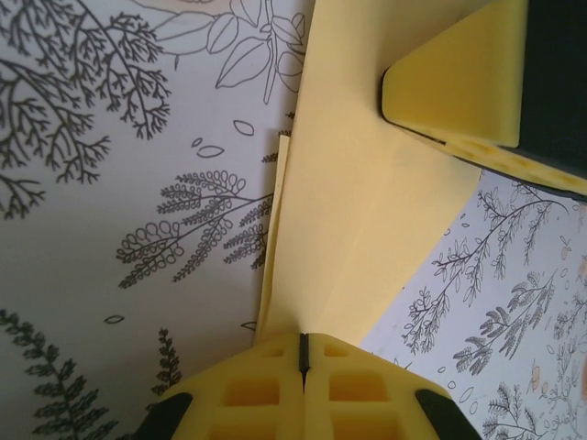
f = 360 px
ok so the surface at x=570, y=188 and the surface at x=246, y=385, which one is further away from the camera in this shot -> The surface at x=570, y=188
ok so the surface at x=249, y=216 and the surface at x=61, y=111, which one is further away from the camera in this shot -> The surface at x=249, y=216
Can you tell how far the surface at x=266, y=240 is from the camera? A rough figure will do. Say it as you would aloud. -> Eighty-nine millimetres
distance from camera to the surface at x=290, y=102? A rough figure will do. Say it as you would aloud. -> Ninety millimetres
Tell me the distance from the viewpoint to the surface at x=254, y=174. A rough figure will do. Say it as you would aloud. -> Eighty-six millimetres
